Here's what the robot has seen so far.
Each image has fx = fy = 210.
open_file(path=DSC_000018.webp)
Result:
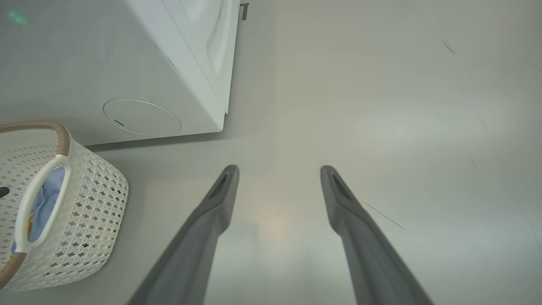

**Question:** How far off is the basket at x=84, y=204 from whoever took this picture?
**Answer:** Roughly 28.7 centimetres.

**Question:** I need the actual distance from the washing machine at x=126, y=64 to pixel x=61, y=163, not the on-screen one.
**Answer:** They're about 15.0 centimetres apart.

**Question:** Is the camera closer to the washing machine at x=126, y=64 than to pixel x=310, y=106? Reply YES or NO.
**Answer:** YES

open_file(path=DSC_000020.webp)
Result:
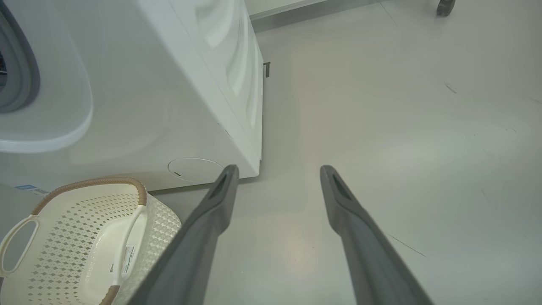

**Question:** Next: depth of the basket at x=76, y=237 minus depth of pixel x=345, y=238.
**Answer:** Roughly 39.2 centimetres farther from the camera.

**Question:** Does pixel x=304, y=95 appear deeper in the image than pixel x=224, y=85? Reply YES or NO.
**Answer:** YES

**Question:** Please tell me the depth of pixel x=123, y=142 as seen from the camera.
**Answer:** Approximately 33.7 centimetres.

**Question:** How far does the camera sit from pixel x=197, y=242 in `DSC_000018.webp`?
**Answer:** About 7.0 centimetres from the camera.

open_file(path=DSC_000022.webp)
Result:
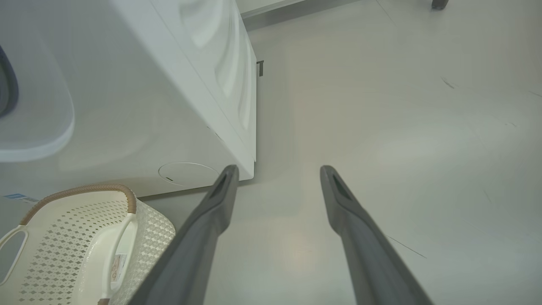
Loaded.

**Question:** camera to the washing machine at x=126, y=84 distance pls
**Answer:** 22.7 centimetres or so.

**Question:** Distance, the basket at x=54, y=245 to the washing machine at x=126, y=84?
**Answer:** 45.4 centimetres

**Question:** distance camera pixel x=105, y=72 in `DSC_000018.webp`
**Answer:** Maybe 24.6 centimetres.

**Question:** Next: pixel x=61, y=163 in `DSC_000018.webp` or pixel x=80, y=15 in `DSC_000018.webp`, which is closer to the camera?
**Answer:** Pixel x=80, y=15 in `DSC_000018.webp` is closest.

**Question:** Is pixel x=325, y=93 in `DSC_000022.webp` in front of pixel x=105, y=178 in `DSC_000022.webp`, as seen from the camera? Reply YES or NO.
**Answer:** NO

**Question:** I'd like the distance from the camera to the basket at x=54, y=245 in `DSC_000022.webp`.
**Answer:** Approximately 43.4 centimetres.

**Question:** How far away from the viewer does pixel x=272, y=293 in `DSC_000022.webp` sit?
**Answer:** It's roughly 34.6 centimetres from the lens.

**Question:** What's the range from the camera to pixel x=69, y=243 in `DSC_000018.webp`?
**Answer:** Its depth is about 26.5 centimetres.

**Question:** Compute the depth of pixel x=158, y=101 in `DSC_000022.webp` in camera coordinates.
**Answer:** 24.9 centimetres.

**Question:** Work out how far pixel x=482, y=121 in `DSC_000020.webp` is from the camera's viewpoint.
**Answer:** Roughly 41.2 centimetres from the viewpoint.

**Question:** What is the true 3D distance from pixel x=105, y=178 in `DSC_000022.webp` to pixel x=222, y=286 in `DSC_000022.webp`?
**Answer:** 30.8 centimetres

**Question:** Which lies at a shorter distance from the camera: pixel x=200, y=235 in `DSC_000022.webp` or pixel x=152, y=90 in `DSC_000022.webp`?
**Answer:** Closer: pixel x=200, y=235 in `DSC_000022.webp`

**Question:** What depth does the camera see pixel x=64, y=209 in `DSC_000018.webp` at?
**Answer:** It's 25.7 centimetres away.

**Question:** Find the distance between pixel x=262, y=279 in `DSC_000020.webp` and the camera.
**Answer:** 37.1 centimetres, roughly.

